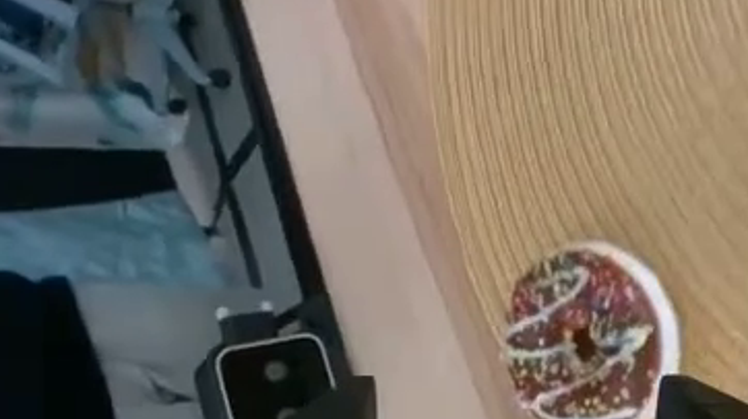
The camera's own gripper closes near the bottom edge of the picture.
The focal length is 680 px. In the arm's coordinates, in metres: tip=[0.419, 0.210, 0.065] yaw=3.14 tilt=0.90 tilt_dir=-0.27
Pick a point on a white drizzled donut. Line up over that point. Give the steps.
White drizzled donut: pixel (591, 323)
Spot straight below the gripper: (741, 351)
Error right in the picture ~ -0.028 m
Error up in the picture ~ 0.005 m
Picture right, in the arm's axes = (cos(yaw), sin(yaw)) = (cos(3.14), sin(3.14)) = (-1.000, 0.002)
Picture up, in the arm's axes = (-sin(yaw), cos(yaw)) = (-0.002, -1.000)
Move = error right * picture right + error up * picture up = -0.028 * (-1.000, 0.002) + 0.005 * (-0.002, -1.000) = (0.028, -0.005) m
New position = tip + move = (0.419, 0.210) + (0.028, -0.005) = (0.447, 0.205) m
Distance to move = sqrt(0.028**2 + (-0.005)**2) = 0.028 m
Lined up before the move (within 0.02 m)? 0.028 >= 0.02, so no
